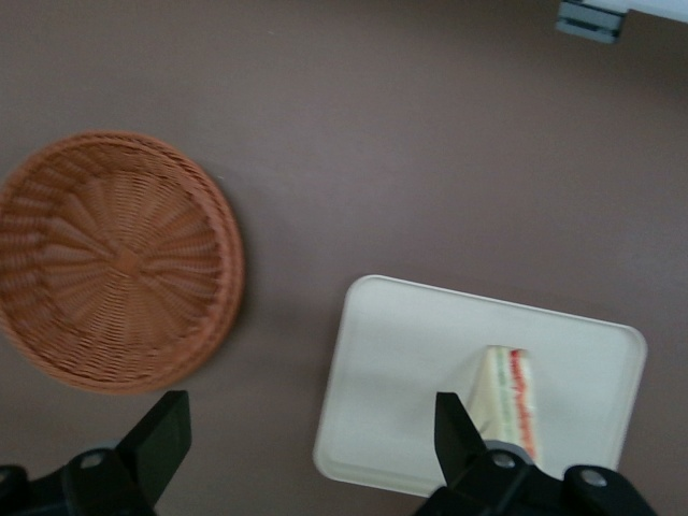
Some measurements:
- How far do you have to raise or lower the gripper, in its own frame, to point straight at the empty basket at pixel (113, 258) (centimeters)? Positive means down.
= -0.2
- The sandwich at pixel (511, 403) — how much sideways and how much up or down to line up (centimeters)? Use signs: + is right and down.
= 20.0, 15.5
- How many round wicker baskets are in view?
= There is one round wicker basket.
- How far does the tray at pixel (407, 376) sit from the gripper fingertips (centimeters)?
= 38.0
- How far in front of the tool tip does the empty basket at pixel (113, 258) sit along the gripper's axis, ignoring sideways offset (centimeters)?
= 34.4
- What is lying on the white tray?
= a sandwich wedge
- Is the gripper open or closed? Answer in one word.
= Open
